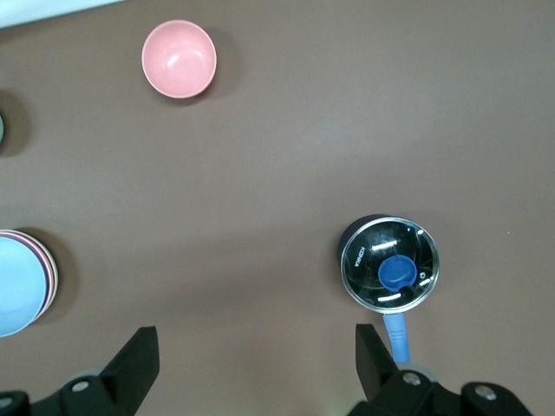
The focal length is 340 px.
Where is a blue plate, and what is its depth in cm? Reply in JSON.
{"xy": [15, 285], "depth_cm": 66.4}
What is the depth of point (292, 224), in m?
0.671
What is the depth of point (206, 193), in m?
0.674
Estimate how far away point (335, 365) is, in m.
0.697
